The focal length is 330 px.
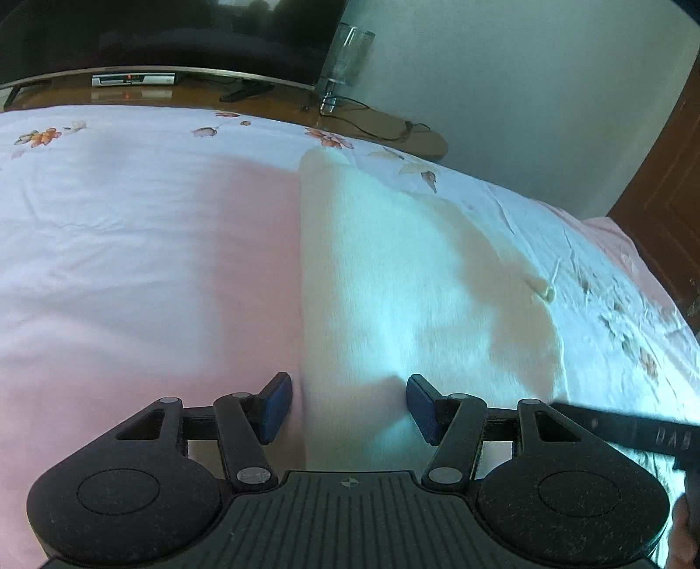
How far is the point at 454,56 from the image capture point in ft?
2.852

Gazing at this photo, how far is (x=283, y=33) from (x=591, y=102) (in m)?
1.331

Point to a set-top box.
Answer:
(131,80)

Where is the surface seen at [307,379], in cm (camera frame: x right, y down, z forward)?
(-2.0, 3.5, 14.6)

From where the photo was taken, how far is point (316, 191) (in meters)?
0.217

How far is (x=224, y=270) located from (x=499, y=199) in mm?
487

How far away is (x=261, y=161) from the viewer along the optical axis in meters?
0.306

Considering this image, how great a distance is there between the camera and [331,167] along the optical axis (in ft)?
0.768

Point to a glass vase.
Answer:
[350, 53]

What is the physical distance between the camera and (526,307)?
0.660ft

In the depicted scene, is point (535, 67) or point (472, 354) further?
point (535, 67)

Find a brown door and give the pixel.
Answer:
(665,184)

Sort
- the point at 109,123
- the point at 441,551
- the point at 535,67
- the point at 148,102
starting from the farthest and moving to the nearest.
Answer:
the point at 535,67, the point at 148,102, the point at 109,123, the point at 441,551

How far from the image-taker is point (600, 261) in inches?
21.37

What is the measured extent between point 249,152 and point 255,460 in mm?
330

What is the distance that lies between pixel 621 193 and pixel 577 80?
80.7 centimetres

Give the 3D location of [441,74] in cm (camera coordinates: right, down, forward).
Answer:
(31.7, -80.7, 92.1)

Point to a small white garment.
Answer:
[394,272]

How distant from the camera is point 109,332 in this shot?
5.06 inches

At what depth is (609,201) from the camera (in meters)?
1.375

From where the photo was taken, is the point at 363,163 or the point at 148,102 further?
the point at 148,102

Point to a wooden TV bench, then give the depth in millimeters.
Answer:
[271, 99], 732 millimeters

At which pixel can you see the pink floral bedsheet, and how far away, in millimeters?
(131, 245), 169 millimeters
